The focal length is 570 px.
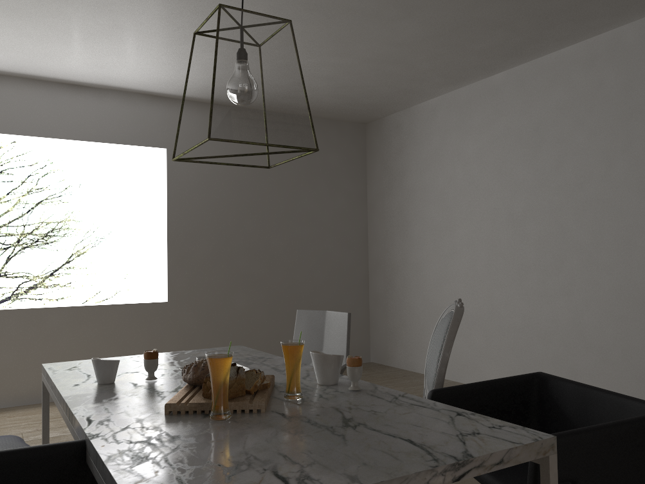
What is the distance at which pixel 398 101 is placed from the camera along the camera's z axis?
4.95 meters

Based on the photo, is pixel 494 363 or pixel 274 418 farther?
pixel 494 363

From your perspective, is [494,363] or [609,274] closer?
[609,274]

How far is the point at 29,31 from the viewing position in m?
3.38

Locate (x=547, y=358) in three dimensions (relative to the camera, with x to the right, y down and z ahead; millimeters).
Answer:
(1532, 795, 3875)

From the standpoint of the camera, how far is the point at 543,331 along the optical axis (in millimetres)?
3905

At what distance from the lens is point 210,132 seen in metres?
1.37

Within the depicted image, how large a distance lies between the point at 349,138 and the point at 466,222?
165 centimetres

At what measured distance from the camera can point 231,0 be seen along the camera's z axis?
119 inches

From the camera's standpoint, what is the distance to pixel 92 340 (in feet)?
14.3

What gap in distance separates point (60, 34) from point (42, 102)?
0.99 m

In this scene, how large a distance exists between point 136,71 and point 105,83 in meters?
0.42

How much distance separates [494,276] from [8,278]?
12.3ft

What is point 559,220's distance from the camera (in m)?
3.80

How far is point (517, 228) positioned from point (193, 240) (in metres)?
2.58

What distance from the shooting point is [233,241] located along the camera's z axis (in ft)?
16.3

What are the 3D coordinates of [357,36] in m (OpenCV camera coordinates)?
(0.21, -1.27, 3.53)

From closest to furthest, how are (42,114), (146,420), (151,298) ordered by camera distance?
(146,420) < (42,114) < (151,298)

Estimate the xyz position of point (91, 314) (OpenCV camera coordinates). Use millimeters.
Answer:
(-1761, 552, 4355)

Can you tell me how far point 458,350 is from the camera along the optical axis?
15.1ft

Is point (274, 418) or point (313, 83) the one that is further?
point (313, 83)

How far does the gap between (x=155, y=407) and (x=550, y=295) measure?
3.05 metres

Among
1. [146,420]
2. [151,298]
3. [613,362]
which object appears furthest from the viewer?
[151,298]
